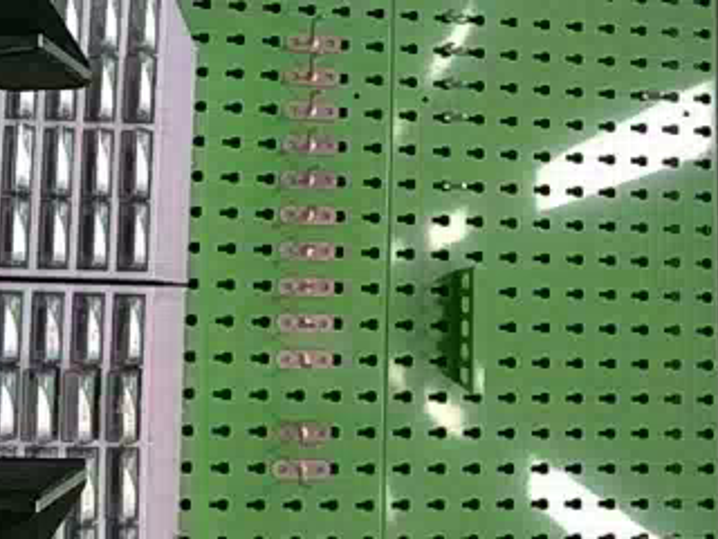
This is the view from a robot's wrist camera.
Between the spot at pixel <696, 140> and the hook plates @ <306, 214>, the distance is 58.9 cm.
Between the spot at pixel <559, 187> and the spot at pixel <176, 457>, the distance is 64.6 cm.
Between the spot at pixel <582, 329> and the spot at pixel <696, 205>, the distance is 25.3 cm.
